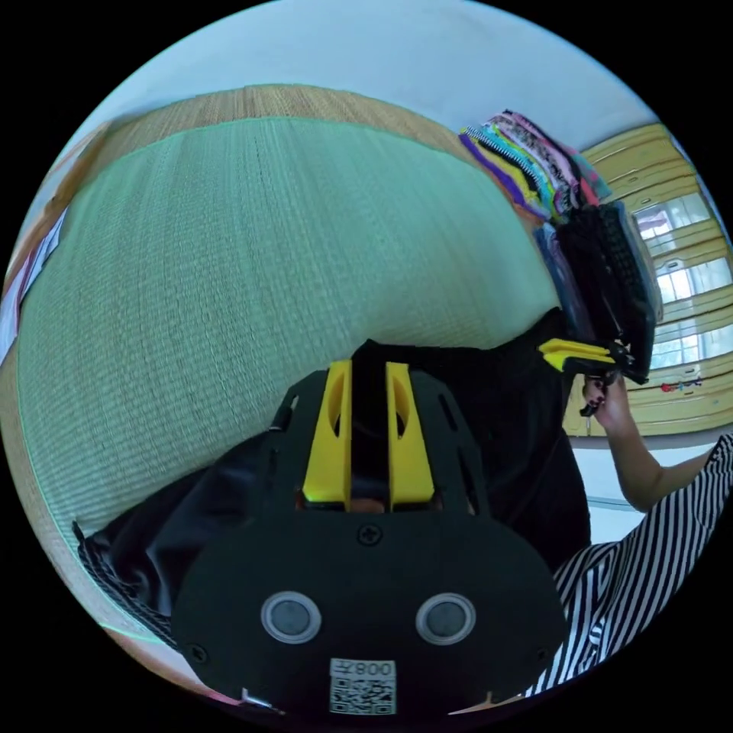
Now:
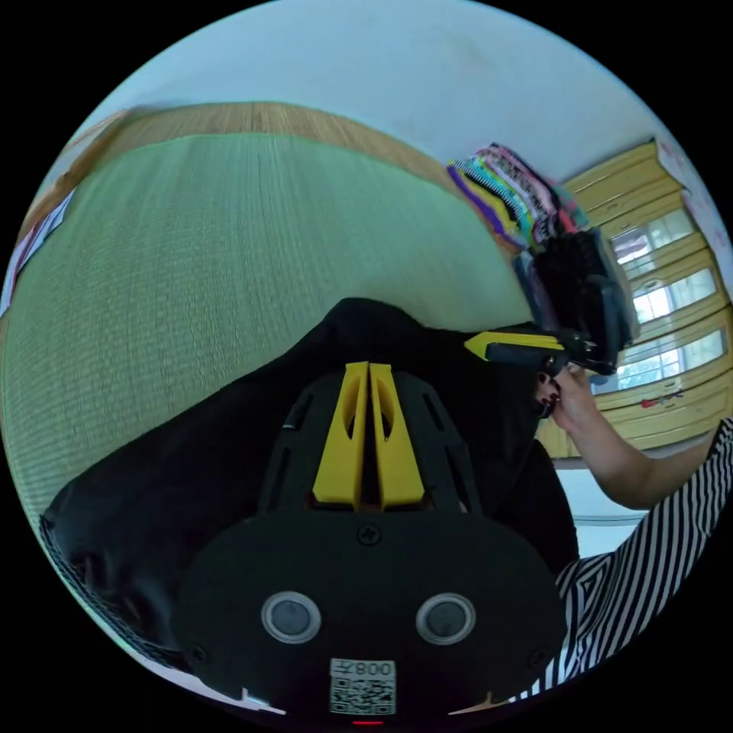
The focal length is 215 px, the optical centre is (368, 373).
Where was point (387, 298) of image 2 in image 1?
[406, 282]
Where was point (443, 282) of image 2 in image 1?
[464, 259]
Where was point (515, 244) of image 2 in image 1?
[536, 215]
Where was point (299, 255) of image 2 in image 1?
[310, 244]
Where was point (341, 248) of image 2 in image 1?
[354, 232]
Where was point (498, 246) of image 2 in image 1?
[519, 216]
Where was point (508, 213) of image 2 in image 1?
[528, 182]
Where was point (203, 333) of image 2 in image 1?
[219, 337]
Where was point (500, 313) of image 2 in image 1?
[523, 289]
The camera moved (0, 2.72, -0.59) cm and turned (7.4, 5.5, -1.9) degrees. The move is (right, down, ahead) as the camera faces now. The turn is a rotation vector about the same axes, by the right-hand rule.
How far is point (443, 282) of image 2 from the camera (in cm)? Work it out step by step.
In image 1: (464, 259)
Lens distortion: too large to triangulate
Depth ≈ 48.0 cm
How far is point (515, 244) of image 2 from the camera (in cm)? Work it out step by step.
In image 1: (536, 215)
Lens distortion: too large to triangulate
Depth ≈ 87.9 cm
